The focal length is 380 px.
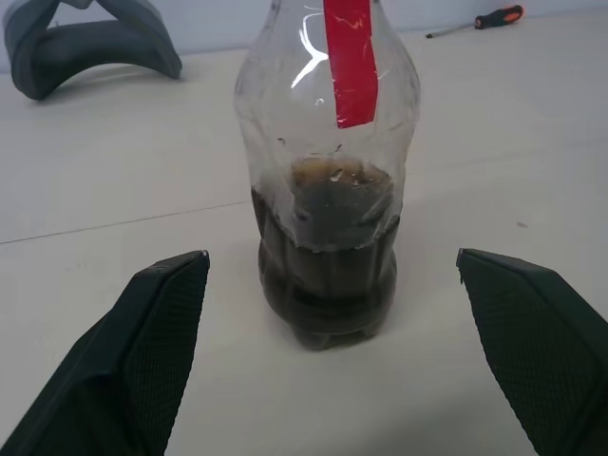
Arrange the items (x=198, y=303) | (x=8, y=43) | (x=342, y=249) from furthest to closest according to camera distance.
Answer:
1. (x=8, y=43)
2. (x=342, y=249)
3. (x=198, y=303)

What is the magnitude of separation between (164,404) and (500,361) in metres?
0.071

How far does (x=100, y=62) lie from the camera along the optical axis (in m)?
0.424

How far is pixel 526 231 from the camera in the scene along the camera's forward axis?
22.0 centimetres

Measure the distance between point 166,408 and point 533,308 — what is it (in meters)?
0.073

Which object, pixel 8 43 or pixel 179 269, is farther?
pixel 8 43

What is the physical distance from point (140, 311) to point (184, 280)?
0.019m

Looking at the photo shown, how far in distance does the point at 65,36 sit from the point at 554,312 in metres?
0.511

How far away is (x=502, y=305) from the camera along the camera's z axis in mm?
82

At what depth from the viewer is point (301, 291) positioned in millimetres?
147

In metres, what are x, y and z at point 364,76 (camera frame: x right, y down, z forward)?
(0.015, -0.040, 0.096)

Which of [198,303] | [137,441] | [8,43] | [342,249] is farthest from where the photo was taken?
[8,43]

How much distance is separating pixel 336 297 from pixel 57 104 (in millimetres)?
418

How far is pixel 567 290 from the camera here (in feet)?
0.229

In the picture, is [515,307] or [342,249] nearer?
[515,307]

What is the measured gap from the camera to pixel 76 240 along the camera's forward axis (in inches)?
9.17

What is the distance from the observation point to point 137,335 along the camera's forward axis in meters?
0.061

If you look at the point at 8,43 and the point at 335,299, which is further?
the point at 8,43

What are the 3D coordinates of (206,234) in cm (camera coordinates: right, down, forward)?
(-6.2, 0.3, 23.3)

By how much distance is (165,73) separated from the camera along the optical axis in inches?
17.80

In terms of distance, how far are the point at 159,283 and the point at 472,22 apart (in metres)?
0.692

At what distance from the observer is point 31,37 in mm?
390

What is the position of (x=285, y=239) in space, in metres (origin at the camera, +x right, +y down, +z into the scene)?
(-0.007, 0.004, 0.137)
